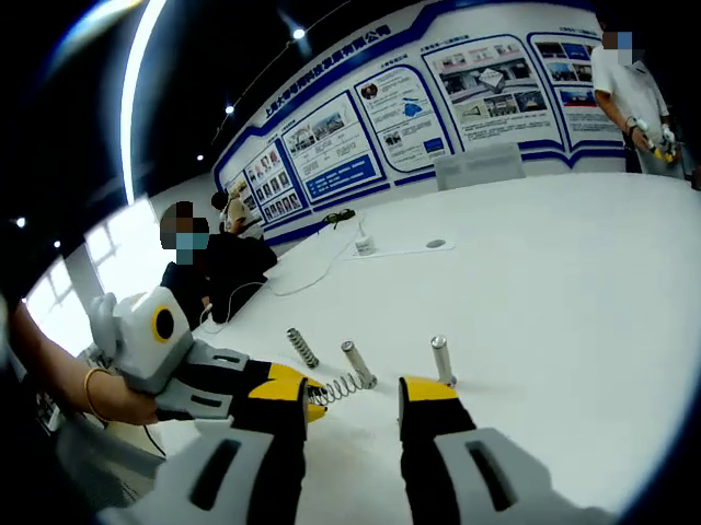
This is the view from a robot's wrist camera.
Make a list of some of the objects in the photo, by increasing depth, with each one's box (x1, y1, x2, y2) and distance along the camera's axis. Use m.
- silver metal pin: [430, 335, 457, 387]; 0.154 m
- silver metal pin: [341, 341, 378, 389]; 0.207 m
- white power adapter: [355, 223, 376, 256]; 0.533 m
- gray chair: [435, 143, 526, 190]; 0.758 m
- black sunglasses: [323, 209, 356, 230]; 1.145 m
- blue white display board: [355, 66, 452, 173]; 1.805 m
- blue white display board: [283, 92, 383, 203]; 2.381 m
- blue white display board: [244, 143, 303, 223]; 3.132 m

